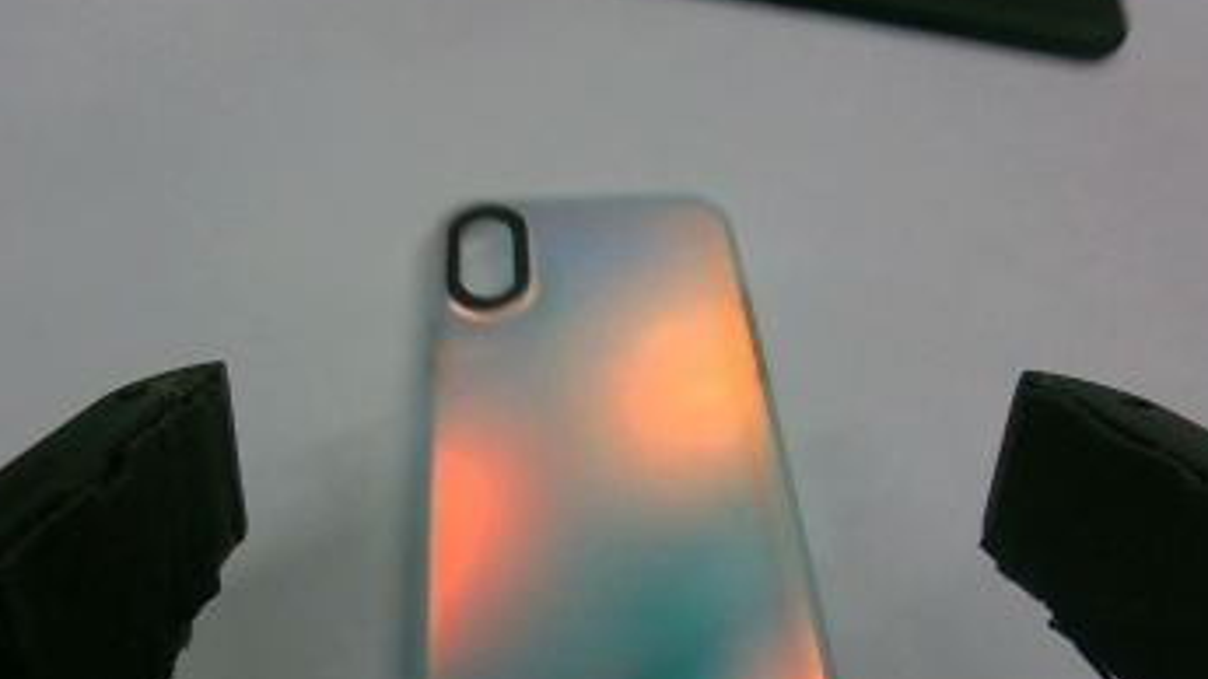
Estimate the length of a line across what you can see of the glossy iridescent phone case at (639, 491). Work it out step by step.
Physical span ≈ 7.9 cm
Endpoints: (414, 491), (789, 491)
Span in pixels = 789 - 414 = 375 px
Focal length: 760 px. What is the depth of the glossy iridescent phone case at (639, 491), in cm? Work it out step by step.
Distance = focal length × physical span / span in pixels = 760 × 7.9 / 375 = 16.0 cm
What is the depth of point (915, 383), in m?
0.177
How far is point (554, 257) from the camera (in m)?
0.191
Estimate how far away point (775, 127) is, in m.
0.221
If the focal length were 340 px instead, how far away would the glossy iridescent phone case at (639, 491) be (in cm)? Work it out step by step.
Distance = focal length × physical span / span in pixels = 340 × 7.9 / 375 = 7.2 cm
